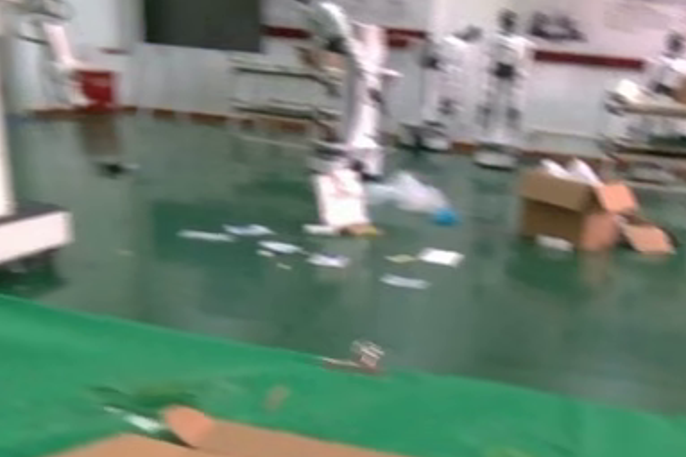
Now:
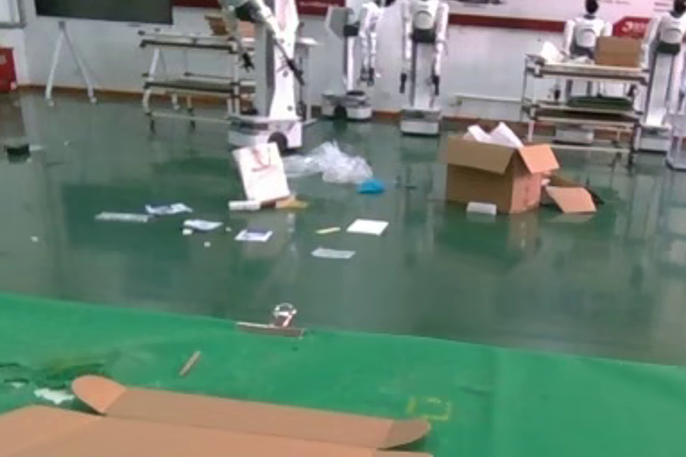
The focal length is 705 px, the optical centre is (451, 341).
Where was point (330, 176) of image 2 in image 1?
[405, 205]
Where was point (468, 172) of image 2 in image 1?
[543, 207]
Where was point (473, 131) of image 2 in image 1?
[551, 167]
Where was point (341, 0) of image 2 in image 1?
[424, 34]
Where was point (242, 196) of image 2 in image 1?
[318, 220]
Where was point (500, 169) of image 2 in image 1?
[576, 205]
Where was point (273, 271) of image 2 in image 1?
[345, 296]
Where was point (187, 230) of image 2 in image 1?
[264, 251]
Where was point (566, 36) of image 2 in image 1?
[647, 75]
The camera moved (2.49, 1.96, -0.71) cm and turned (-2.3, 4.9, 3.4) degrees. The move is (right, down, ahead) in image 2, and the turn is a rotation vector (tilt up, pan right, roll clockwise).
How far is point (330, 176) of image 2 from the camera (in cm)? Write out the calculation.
Match in image 1: (405, 205)
Lens distortion: small
Without the rotation = (405, 205) rotated by (2.3, -4.9, -3.4) degrees = (334, 179)
Disparity in x = 334 − 330 = 4 px, too small to triangulate
Depth ≈ 453.4 cm
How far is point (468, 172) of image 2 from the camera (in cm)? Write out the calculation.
Match in image 1: (543, 207)
Lens distortion: small
Without the rotation = (543, 207) rotated by (2.3, -4.9, -3.4) degrees = (474, 175)
Disparity in x = 474 − 468 = 6 px, too small to triangulate
Depth ≈ 415.2 cm
